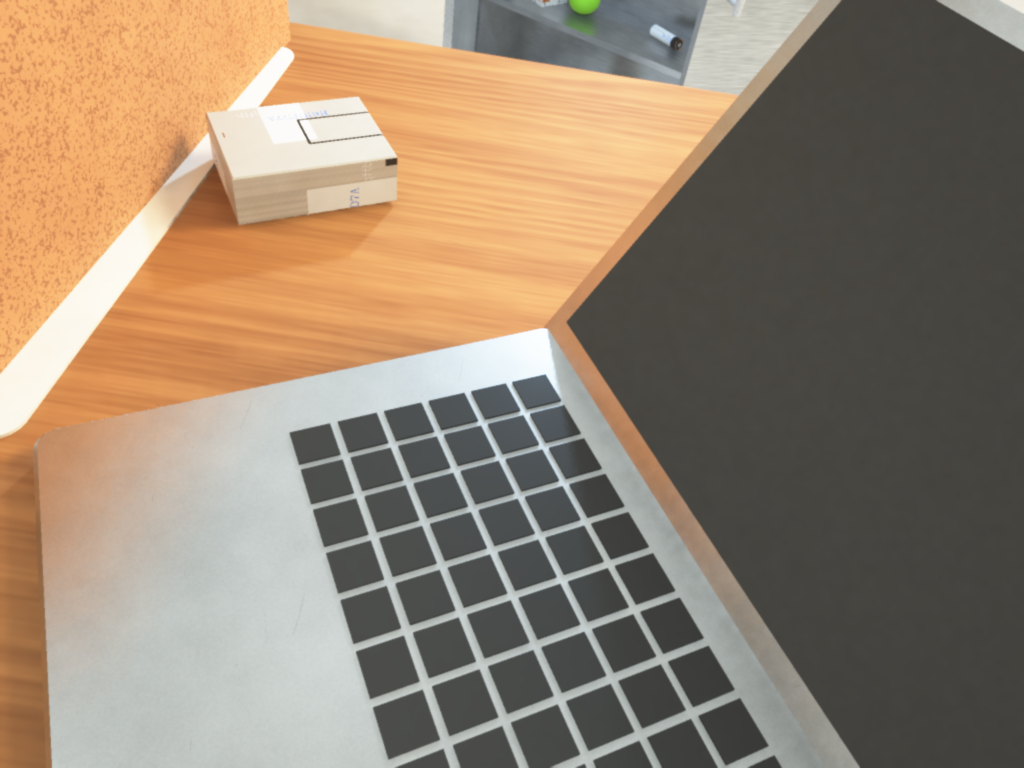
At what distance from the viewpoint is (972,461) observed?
9.32 inches

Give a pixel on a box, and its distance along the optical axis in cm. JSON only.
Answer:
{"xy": [301, 159], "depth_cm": 41.5}

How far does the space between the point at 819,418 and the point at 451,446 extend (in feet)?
0.45

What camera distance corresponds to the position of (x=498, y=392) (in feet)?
1.12

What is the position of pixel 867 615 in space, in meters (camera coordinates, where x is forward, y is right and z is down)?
(0.249, 0.110, 0.072)

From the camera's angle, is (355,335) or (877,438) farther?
(355,335)

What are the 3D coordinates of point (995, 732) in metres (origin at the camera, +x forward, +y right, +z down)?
(0.220, 0.132, 0.095)

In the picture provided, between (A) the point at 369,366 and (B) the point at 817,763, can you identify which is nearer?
(B) the point at 817,763

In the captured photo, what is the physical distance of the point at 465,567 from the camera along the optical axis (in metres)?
0.28

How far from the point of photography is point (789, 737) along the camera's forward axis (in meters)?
0.26

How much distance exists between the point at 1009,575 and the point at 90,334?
1.171 feet

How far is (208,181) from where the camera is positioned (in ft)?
1.45

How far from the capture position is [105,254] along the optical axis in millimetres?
389

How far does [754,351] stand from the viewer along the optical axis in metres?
0.29

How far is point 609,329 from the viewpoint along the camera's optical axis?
0.35 meters

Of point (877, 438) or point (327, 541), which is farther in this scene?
point (327, 541)

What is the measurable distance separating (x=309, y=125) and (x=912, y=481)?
1.136 feet

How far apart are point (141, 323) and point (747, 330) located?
262mm
